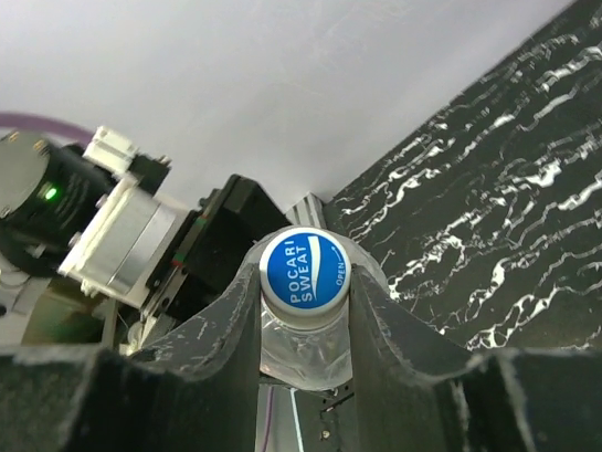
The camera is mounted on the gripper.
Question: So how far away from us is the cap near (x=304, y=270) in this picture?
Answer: 135 millimeters

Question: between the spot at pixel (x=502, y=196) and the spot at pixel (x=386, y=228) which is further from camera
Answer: The spot at pixel (x=386, y=228)

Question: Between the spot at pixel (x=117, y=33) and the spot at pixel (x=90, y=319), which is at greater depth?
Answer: The spot at pixel (x=90, y=319)

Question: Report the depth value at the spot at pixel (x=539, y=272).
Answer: 477 millimeters

